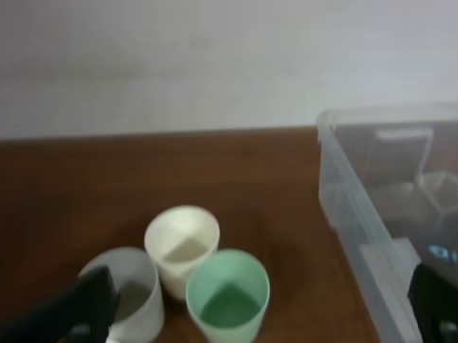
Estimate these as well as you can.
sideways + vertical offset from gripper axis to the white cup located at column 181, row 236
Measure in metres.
The in-plane displacement from the gripper axis to the white cup located at column 181, row 236 amounts to 0.099 metres to the left and 0.158 metres down.
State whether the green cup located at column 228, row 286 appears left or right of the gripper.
I'd say left.
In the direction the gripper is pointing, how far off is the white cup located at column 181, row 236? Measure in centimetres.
Roughly 22.5 centimetres ahead of the tips.
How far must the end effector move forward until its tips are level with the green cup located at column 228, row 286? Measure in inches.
Around 7.1 inches forward.
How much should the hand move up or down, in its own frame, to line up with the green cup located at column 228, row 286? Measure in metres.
In the tool frame, the vertical correction needed to align with the green cup located at column 228, row 286 is 0.190 metres down.
